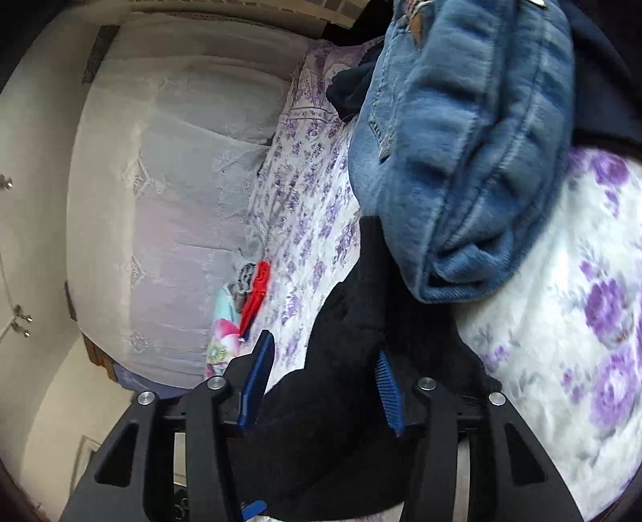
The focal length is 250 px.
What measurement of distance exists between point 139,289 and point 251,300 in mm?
686

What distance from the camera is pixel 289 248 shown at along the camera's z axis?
459 mm

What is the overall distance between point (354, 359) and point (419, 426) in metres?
0.04

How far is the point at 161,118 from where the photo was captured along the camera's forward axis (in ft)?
1.98

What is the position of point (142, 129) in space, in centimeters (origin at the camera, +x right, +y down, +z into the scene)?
(-65.9, -53.0, 60.7)

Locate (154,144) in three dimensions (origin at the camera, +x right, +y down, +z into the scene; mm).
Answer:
(-604, -464, 647)

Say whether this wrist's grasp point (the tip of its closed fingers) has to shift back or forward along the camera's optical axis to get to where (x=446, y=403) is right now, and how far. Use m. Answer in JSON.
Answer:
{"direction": "back", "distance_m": 0.071}

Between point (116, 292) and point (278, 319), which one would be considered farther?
point (116, 292)

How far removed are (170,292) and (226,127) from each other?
0.72 m

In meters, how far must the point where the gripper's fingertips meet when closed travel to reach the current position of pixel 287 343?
0.18

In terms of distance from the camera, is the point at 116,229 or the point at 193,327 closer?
the point at 116,229

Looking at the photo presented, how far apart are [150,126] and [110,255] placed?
0.60 metres

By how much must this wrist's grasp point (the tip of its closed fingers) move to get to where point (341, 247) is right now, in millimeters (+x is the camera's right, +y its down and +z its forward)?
(17, -61, 101)

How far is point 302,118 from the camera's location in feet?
1.87

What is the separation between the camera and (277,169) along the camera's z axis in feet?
2.17

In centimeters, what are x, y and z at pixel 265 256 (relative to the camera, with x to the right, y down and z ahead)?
(-17.3, -5.2, 73.3)

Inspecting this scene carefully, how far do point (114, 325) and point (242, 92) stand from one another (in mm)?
1258

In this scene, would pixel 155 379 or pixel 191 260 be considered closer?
pixel 191 260

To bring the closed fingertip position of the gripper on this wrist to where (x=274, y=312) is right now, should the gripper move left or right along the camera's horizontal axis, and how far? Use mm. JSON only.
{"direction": "left", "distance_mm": 82}

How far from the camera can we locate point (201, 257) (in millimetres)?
910

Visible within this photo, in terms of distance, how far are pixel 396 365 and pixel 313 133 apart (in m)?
0.62

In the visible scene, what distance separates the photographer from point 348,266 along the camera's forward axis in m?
0.20

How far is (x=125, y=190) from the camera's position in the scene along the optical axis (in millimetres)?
710

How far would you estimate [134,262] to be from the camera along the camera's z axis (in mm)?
852

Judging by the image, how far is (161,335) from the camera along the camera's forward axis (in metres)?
1.02

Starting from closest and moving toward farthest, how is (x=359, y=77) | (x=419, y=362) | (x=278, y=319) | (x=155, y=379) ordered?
(x=419, y=362) → (x=359, y=77) → (x=278, y=319) → (x=155, y=379)

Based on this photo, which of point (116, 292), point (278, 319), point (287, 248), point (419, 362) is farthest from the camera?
point (116, 292)
